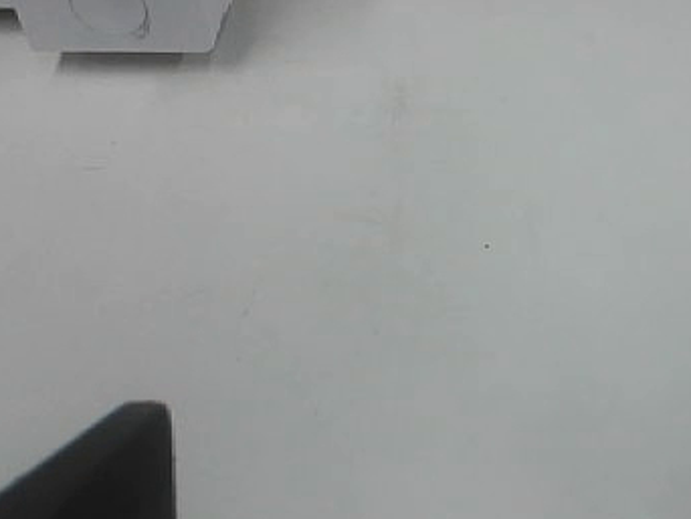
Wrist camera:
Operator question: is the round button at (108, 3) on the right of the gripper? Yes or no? No
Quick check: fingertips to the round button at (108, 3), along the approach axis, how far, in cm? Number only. 38.9
